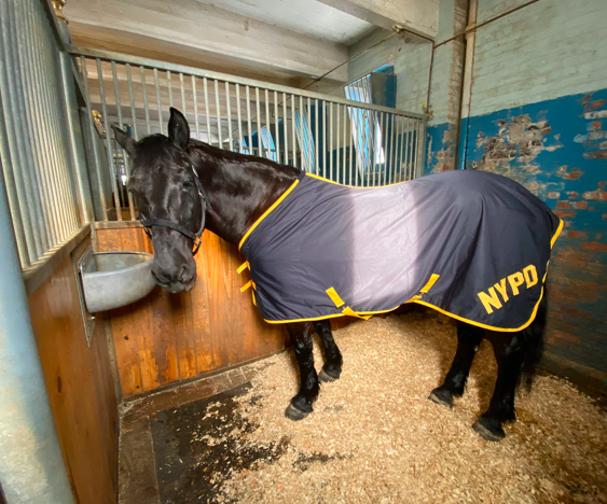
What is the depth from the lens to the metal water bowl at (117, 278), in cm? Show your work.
Edge pixels: (82, 282), (156, 282)
Physical size across the view ~ 33.3 cm
Size in the image = 156 - 82 = 74 px
Focal length ~ 270 px
Distance from the camera = focal length * physical size / size in the image = 270 * 33.3 / 74 = 121.5 cm
